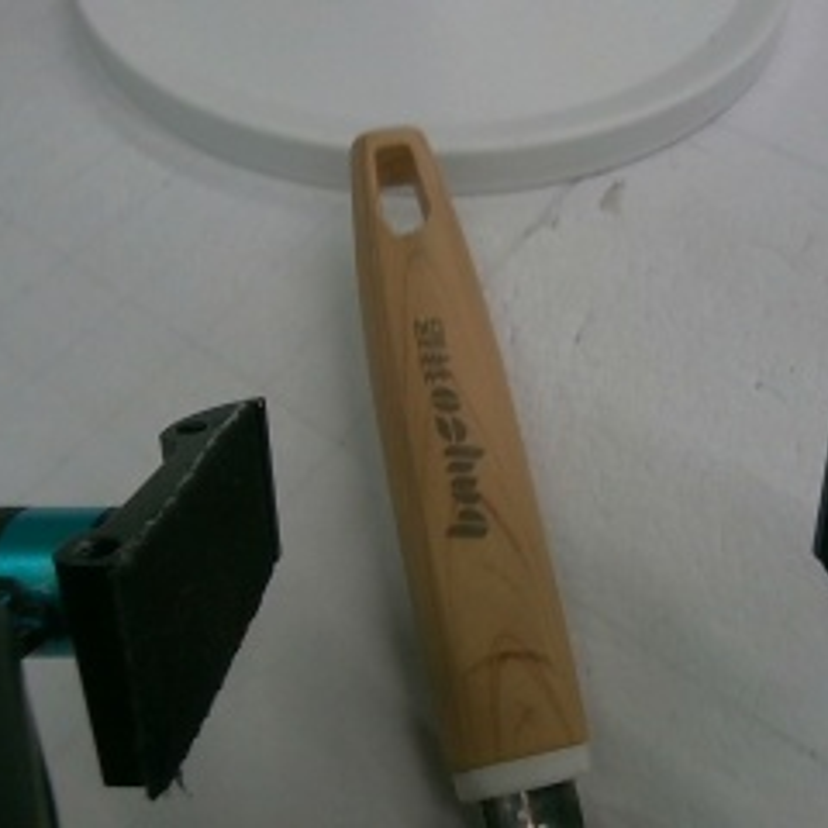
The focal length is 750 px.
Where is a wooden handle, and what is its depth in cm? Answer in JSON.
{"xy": [470, 536], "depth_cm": 11.2}
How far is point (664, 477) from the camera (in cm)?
14.0
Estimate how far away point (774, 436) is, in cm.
14.5
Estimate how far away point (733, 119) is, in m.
0.19
